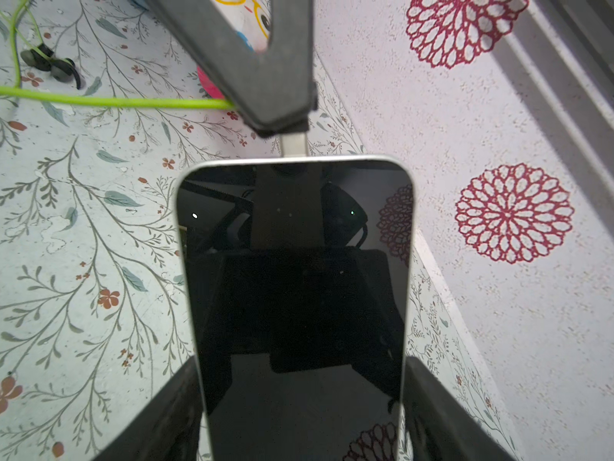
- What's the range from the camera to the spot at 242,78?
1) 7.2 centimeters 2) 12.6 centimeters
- 1
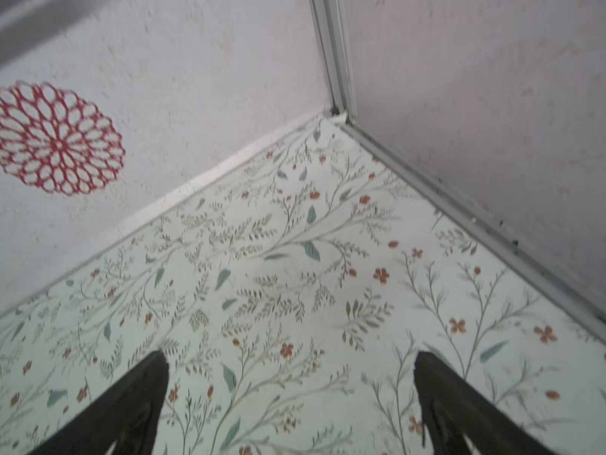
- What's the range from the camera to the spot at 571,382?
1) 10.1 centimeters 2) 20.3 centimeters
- 2
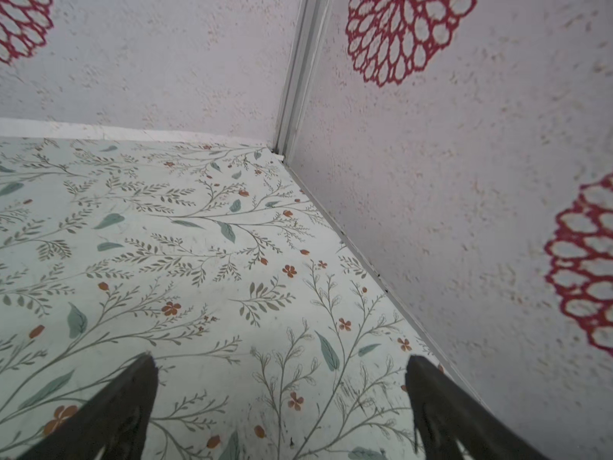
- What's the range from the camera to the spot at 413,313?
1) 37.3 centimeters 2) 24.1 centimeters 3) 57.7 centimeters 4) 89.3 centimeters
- 1
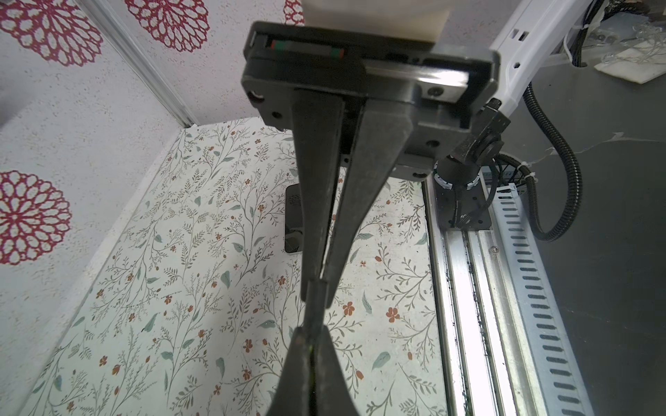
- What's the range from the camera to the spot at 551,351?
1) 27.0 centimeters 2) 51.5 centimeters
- 1
